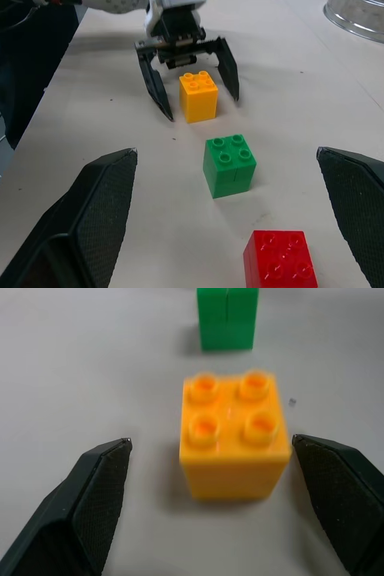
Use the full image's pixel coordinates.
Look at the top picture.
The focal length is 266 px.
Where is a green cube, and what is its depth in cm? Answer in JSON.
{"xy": [228, 165], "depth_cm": 18.3}
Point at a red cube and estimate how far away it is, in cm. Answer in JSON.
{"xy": [279, 260], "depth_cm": 13.9}
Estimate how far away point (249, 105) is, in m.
0.284
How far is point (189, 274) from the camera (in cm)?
16.2
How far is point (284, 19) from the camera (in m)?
0.472
